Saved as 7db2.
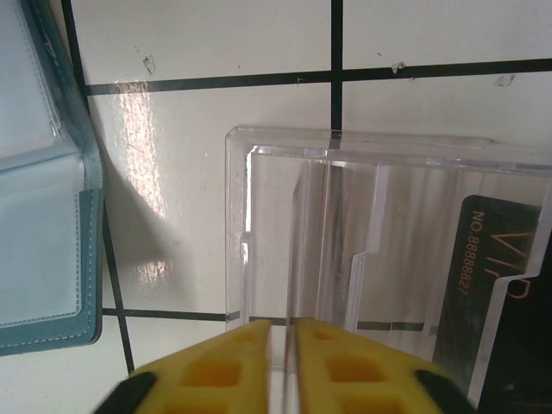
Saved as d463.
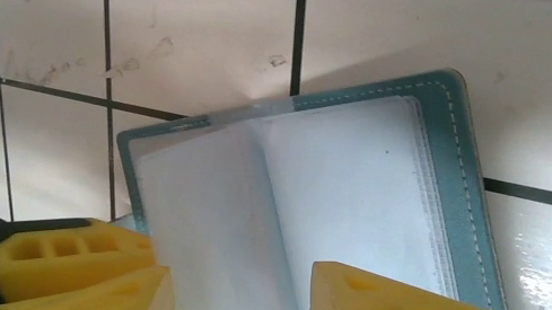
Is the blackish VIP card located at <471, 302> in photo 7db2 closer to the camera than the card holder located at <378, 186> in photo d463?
yes

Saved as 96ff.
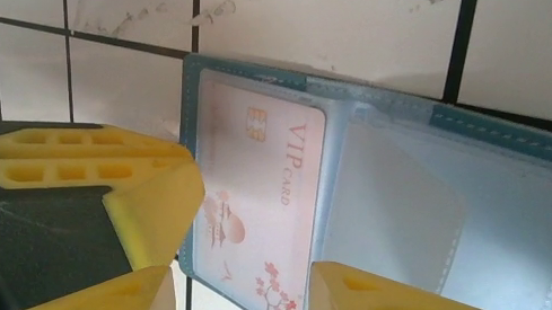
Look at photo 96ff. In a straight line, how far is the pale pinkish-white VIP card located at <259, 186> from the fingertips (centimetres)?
7.9 cm

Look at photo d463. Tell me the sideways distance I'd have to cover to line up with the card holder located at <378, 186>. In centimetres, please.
right: 4.3 cm

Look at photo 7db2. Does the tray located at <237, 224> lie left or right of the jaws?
left

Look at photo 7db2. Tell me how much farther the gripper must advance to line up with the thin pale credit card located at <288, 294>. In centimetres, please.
4.5 cm

